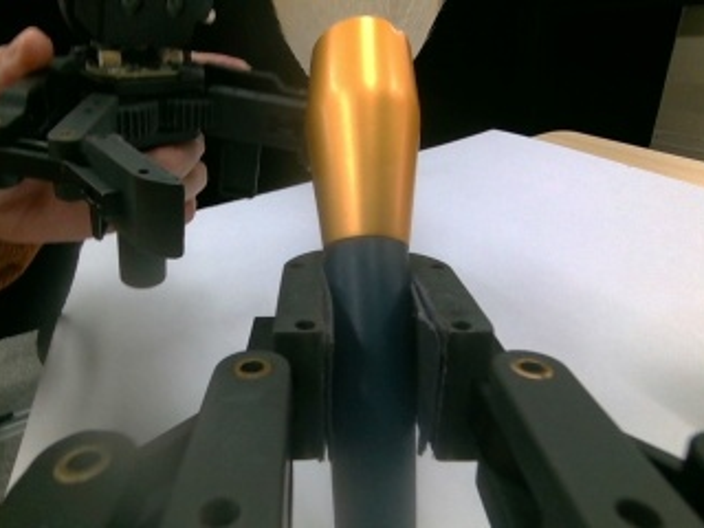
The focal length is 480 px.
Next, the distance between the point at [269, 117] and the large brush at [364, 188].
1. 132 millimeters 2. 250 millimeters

1.

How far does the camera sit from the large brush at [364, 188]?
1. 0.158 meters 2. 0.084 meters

2.

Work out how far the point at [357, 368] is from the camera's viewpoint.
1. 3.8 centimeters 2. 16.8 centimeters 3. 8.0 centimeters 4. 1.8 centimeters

3.

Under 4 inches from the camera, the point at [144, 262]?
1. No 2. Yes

1.

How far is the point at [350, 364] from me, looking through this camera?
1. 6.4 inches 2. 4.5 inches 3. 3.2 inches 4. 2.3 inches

3.

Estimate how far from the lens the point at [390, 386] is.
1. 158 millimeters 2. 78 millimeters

2.

